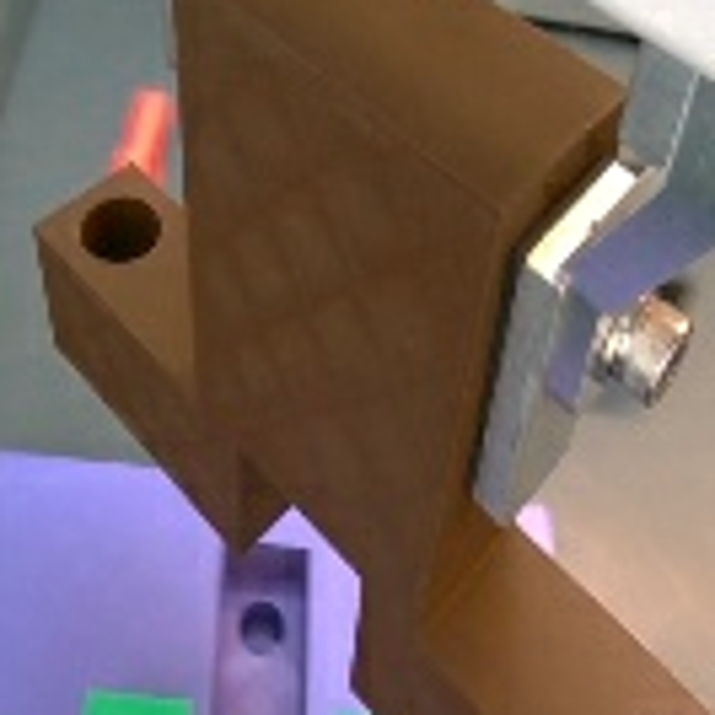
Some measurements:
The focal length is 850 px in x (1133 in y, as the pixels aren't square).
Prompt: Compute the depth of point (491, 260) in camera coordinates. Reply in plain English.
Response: As far as I can tell, point (491, 260) is 11.4 cm from the camera.

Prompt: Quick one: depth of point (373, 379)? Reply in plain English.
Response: The z-distance from the camera to point (373, 379) is 14.0 cm.

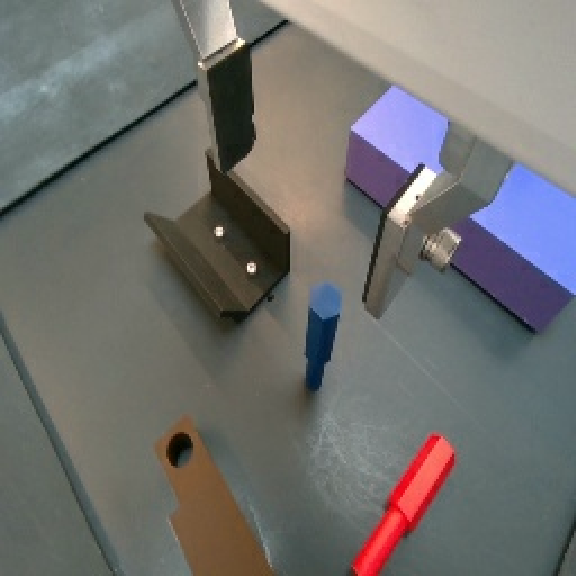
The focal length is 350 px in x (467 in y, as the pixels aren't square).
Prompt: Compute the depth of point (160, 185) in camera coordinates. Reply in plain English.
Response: As far as I can tell, point (160, 185) is 41.1 cm from the camera.

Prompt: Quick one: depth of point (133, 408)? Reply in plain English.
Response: The z-distance from the camera to point (133, 408) is 29.9 cm.

